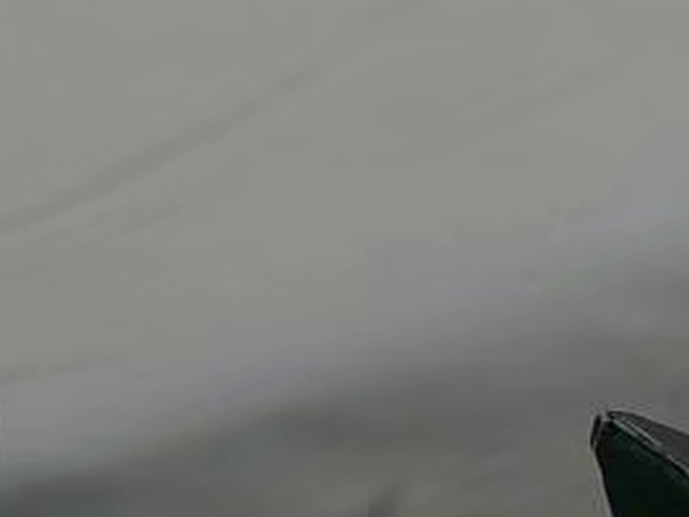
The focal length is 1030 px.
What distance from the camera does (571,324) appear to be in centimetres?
16.9

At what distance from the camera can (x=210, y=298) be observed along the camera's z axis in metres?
0.15

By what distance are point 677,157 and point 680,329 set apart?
0.03m

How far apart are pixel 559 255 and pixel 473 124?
2.5 cm

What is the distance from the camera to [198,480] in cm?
15.8

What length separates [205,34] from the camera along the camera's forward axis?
167 mm

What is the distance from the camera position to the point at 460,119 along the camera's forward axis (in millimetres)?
166

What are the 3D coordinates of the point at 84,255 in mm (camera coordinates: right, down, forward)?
(-40, 0, 154)

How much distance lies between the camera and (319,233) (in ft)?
0.52

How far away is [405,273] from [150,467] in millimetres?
49

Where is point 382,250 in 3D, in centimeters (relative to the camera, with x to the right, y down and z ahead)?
(0.5, -0.1, 16.0)

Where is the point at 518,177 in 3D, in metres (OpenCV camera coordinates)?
(0.027, -0.012, 0.165)

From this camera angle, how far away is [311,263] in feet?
0.52

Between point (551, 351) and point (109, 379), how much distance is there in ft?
0.23

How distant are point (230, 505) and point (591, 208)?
0.07 m

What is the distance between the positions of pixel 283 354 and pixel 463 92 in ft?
0.17

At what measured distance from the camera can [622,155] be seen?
0.17 m

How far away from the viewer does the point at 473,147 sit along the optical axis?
6.50 inches
